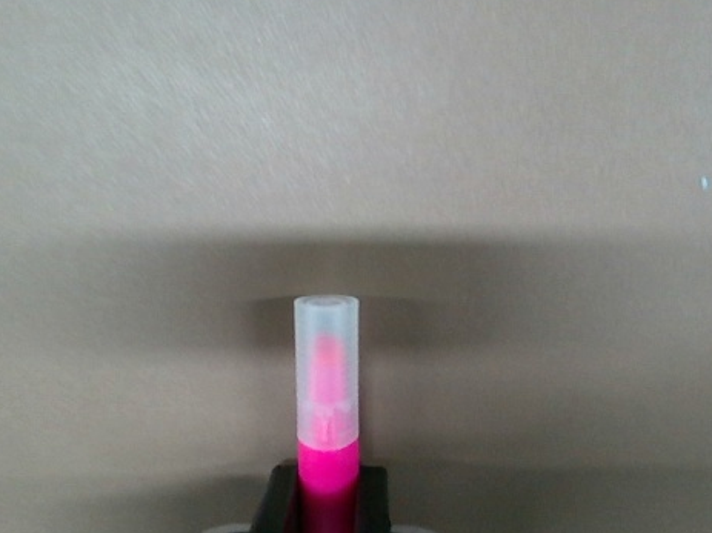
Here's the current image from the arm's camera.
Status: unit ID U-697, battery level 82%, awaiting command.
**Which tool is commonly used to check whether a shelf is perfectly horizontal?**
A spirit level

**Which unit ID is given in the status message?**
U-697

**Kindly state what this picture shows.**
The picture shows a pink marker with a translucent cap held by a black gripper in front of a plain greyish-beige surface.

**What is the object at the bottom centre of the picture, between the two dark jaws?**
A pink marker with a translucent cap

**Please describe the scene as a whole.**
A bright pink marker with a translucent cap stands upright at the bottom centre, held between two black gripper jaws. Behind it is a plain greyish-beige surface crossed by soft, dark shadows. A tiny pale blue speck is visible near the right edge.

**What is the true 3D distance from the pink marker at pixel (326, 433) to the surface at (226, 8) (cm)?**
about 10.4cm

